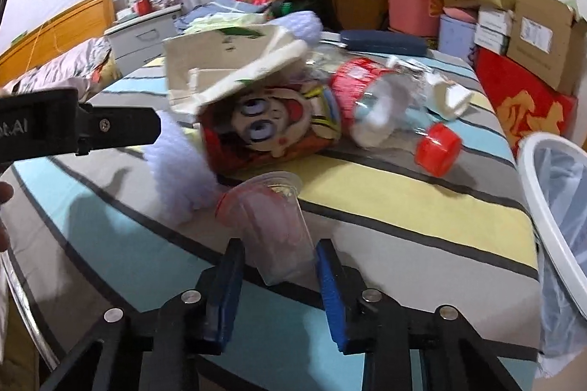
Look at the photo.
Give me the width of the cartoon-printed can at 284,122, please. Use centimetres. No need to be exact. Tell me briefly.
From the image, the width of the cartoon-printed can at 284,122 is estimated at 4 cm.
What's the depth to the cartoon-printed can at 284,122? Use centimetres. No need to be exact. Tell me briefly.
The z-distance from the camera to the cartoon-printed can at 284,122 is 14 cm.
